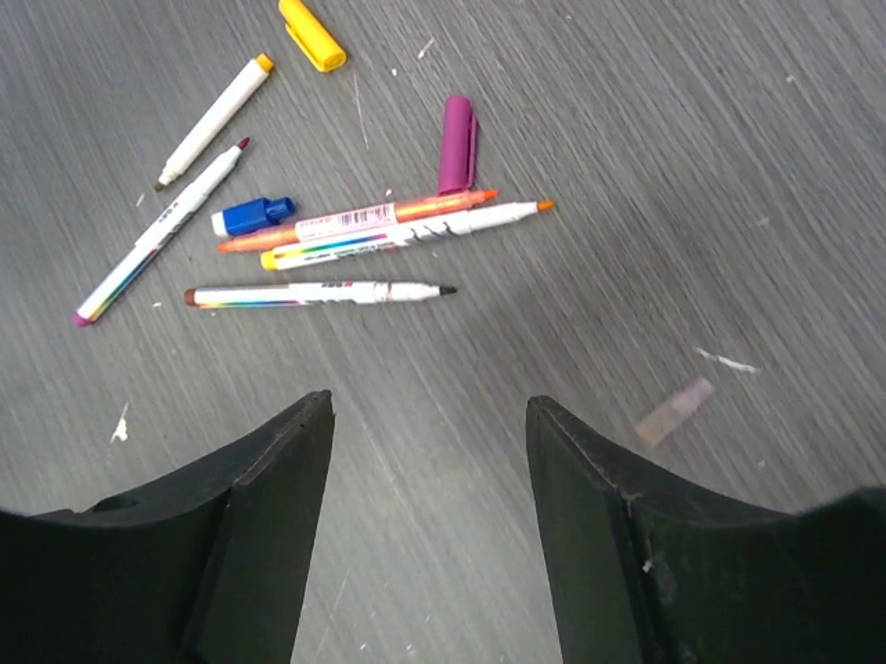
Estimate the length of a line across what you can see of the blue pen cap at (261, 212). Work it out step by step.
Actual size ≈ 4.1 cm
Endpoints: (214, 228), (293, 203)
Size in the image = √((293 − 214)² + (228 − 203)²) = 83 px
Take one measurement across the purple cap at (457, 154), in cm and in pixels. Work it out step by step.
Actual size ≈ 4.1 cm
Endpoints: (455, 191), (462, 97)
Size in the image = √((462 − 455)² + (191 − 97)²) = 94 px
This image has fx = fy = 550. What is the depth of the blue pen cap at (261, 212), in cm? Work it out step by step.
Depth = focal length × actual size / size in the image = 550 × 4.1 / 83 = 27.2 cm
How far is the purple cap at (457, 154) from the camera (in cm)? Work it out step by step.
Depth = focal length × actual size / size in the image = 550 × 4.1 / 94 = 24.0 cm
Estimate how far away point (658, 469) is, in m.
0.09
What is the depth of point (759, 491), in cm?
21.0
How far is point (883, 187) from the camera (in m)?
0.20
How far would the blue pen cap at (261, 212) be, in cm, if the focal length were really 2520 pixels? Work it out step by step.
Depth = focal length × actual size / size in the image = 2520 × 4.1 / 83 = 124.5 cm
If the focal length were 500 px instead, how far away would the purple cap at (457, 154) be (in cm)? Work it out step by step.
Depth = focal length × actual size / size in the image = 500 × 4.1 / 94 = 21.8 cm
